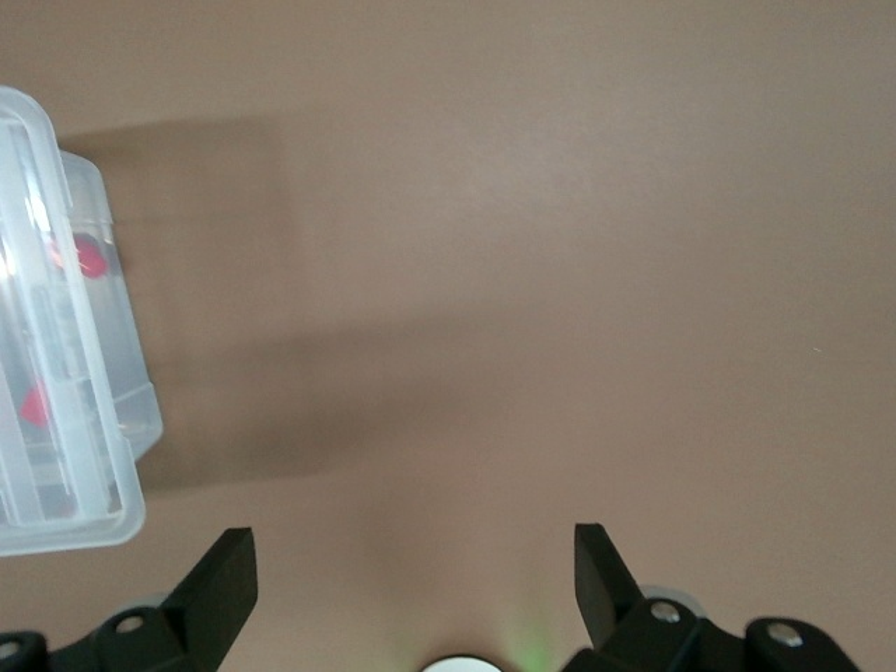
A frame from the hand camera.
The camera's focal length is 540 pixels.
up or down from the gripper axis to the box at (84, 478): down
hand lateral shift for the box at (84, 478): 0.310 meters to the left
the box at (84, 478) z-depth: 0.473 meters
